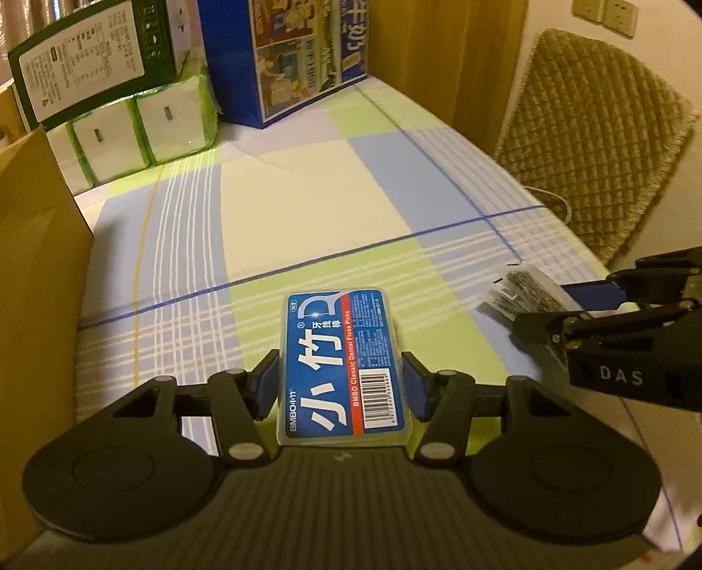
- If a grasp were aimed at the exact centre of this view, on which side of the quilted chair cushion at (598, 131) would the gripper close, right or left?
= left
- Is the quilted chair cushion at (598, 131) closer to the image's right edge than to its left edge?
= yes
